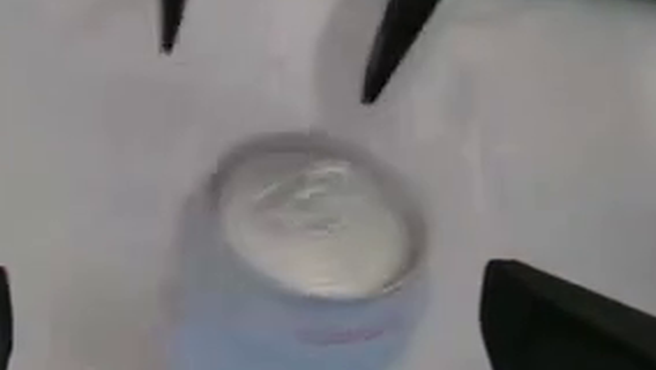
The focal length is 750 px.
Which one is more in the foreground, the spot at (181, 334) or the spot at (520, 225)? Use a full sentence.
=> Depth-wise, of the spot at (181, 334) and the spot at (520, 225), the nearer is the spot at (181, 334).
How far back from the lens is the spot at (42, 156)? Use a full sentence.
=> Looking through the camera, the spot at (42, 156) is about 33.1 cm away.
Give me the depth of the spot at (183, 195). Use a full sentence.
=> The distance from the camera to the spot at (183, 195) is 33.9 cm.
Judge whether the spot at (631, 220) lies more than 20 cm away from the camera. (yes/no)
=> Yes
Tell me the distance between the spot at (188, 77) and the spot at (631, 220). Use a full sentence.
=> A straight line from the spot at (188, 77) to the spot at (631, 220) would be 23.7 cm long.
